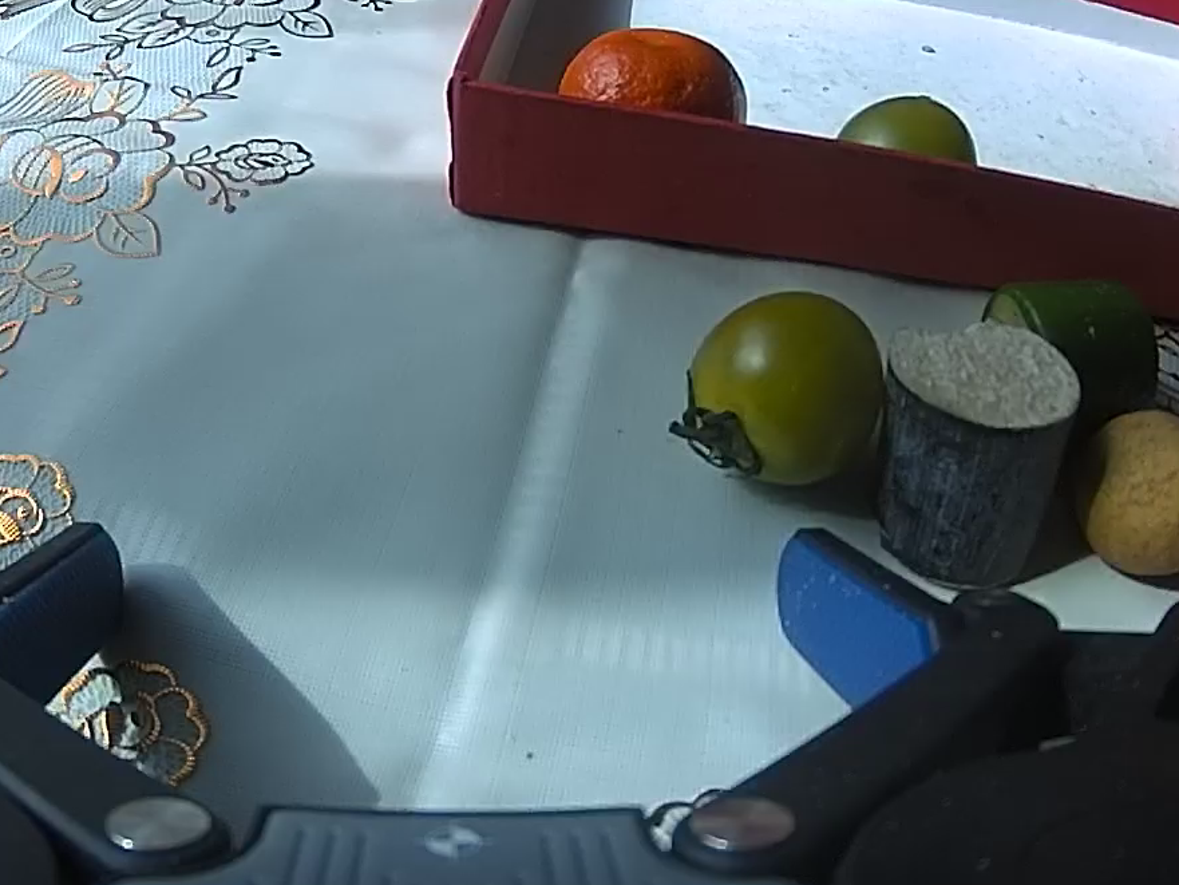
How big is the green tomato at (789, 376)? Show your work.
True size ≈ 3.2 cm
Endpoints: (759, 480), (814, 293)
Size in the image = √((814 − 759)² + (480 − 293)²) = 195 px
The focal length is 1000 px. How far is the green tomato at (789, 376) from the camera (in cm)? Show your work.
Depth = focal length × true size / size in the image = 1000 × 3.2 / 195 = 16.4 cm
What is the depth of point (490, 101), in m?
0.207
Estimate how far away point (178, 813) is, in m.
0.063
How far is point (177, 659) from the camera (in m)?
0.137
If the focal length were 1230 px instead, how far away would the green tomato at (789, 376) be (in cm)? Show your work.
Depth = focal length × true size / size in the image = 1230 × 3.2 / 195 = 20.2 cm
